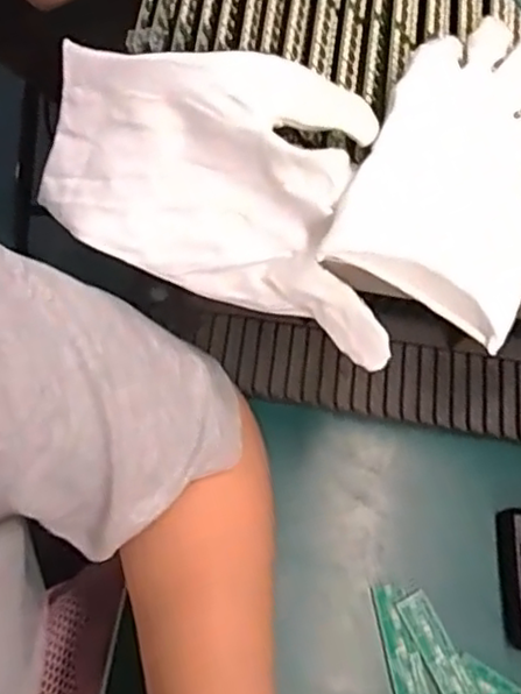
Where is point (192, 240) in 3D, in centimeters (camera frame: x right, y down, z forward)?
(-2.9, -4.6, 30.1)

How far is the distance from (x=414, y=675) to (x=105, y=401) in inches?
9.88

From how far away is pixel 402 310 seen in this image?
44.7 cm

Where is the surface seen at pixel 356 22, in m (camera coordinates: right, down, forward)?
(0.046, -0.156, 0.330)

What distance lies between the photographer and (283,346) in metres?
0.442

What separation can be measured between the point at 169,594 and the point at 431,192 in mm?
196

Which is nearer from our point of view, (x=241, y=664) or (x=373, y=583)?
(x=241, y=664)

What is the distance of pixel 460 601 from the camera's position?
0.450 m

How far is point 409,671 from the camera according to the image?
421mm

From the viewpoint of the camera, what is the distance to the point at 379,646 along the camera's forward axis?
1.393 ft

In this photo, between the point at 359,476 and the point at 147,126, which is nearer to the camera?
the point at 147,126

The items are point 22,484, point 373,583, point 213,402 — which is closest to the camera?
point 22,484

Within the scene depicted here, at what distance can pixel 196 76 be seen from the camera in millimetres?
269

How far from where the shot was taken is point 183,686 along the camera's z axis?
0.966 feet

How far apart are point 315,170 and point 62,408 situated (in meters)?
0.130

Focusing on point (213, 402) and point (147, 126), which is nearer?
point (147, 126)

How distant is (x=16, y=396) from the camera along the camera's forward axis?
0.231 metres

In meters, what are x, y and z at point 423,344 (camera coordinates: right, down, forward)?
(0.096, -0.004, 0.447)

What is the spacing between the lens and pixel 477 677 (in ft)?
1.391

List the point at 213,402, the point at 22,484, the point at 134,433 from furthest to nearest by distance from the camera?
the point at 213,402 > the point at 134,433 > the point at 22,484

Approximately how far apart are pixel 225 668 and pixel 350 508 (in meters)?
0.165

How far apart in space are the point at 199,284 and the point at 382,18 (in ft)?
0.521

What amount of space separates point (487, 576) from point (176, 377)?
0.782 ft
